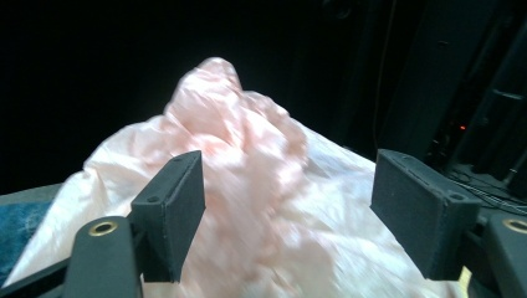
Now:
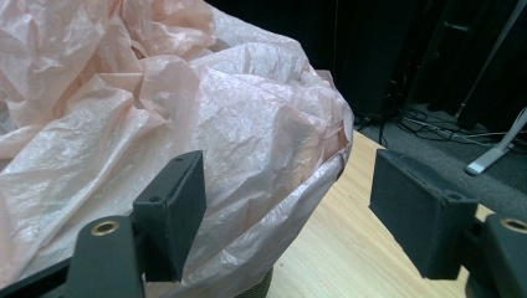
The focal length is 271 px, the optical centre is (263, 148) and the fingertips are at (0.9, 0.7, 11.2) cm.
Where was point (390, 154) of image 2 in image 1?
out of view
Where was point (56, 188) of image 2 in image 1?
out of view
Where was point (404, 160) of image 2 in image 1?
out of view
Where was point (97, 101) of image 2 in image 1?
[250, 284]
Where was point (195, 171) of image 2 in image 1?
out of view
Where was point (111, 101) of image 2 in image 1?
[256, 286]
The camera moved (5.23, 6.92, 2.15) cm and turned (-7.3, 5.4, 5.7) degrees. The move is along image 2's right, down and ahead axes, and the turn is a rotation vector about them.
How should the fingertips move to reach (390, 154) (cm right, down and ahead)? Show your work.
In image 1: out of view, so can't triangulate
Estimated depth: about 9.2 cm
Right of the camera = (x - centre x) * depth / focal length = (390 - 263) * 9.2 / 271 = 4.3 cm
Down from the camera = (y - centre y) * depth / focal length = (154 - 148) * 9.2 / 271 = 0.2 cm
Offset = (right, down, depth) - fingertips = (4.3, 0.2, 9.2) - (0.9, 0.7, 11.2) = (3.4, -0.5, -2.0) cm
Between the fingers? maybe
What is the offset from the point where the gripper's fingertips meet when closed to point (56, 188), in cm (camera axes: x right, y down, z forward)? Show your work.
In image 1: out of view, so can't triangulate
Estimated depth: about 9.4 cm
Right of the camera = (x - centre x) * depth / focal length = (56 - 263) * 9.4 / 271 = -7.2 cm
Down from the camera = (y - centre y) * depth / focal length = (188 - 148) * 9.4 / 271 = 1.4 cm
Offset = (right, down, depth) - fingertips = (-7.2, 1.4, 9.4) - (0.9, 0.7, 11.2) = (-8.1, 0.7, -1.8) cm
Between the fingers? no
